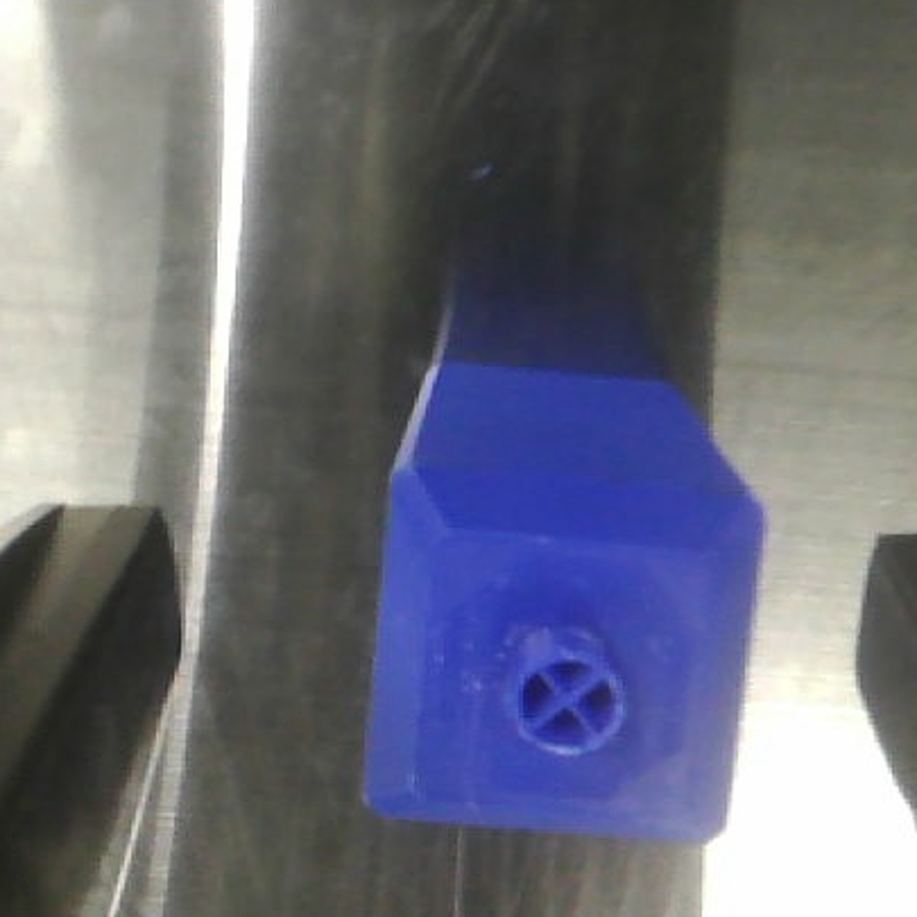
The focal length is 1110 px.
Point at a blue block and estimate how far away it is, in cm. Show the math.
Position in the image: (571, 555)
Edge pixels: (384, 584), (751, 618)
Size in the image = √((751 - 384)² + (618 - 584)²) = 369 px
True size ≈ 4.4 cm
Depth = focal length · true size / size in the image = 1110 · 4.4 / 369 = 13.2 cm
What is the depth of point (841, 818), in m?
0.216
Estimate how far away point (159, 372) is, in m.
0.201
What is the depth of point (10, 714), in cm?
8.2
